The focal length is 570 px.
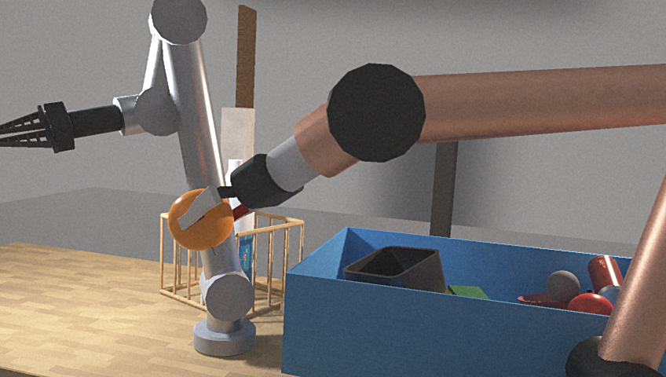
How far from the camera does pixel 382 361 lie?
882mm

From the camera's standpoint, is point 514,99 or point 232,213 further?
point 232,213

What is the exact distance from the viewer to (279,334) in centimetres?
108.9

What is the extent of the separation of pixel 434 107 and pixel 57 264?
125.7 cm

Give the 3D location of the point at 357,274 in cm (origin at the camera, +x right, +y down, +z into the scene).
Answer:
(4.4, 15.1, 99.9)

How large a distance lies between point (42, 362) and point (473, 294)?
73.4 cm

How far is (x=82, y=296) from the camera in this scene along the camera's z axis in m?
1.234

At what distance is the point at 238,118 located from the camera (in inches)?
85.64

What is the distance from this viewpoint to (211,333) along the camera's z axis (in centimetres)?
98.9

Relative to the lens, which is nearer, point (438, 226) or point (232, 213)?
point (232, 213)

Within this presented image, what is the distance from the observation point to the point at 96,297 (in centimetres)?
123.4

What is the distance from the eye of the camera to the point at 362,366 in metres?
0.892

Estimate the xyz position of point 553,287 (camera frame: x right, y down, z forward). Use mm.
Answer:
(392, 177, 1009)

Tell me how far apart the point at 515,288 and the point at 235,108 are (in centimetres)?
133.9

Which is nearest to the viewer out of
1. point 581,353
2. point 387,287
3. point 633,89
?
point 633,89

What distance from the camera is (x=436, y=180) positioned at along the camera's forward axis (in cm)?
270.9

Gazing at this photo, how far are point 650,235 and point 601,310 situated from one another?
26.0 centimetres
